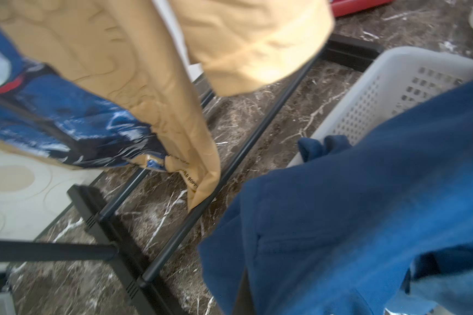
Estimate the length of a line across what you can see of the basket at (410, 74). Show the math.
Physical span ≈ 18.6 cm
Opposite edges: (319, 125), (449, 54)
Apparent span = √((449 − 319)² + (125 − 54)²) = 148 px
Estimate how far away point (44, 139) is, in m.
0.226
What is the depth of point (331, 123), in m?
0.234
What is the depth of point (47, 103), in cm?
17.5
